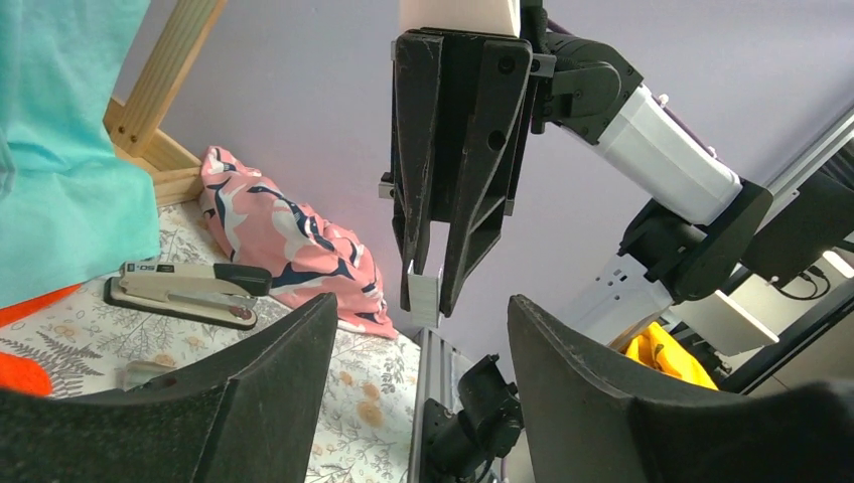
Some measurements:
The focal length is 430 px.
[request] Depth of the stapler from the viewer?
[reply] About 18.7 inches from the camera.
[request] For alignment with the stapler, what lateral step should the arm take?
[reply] Something like 9.6 inches to the left.
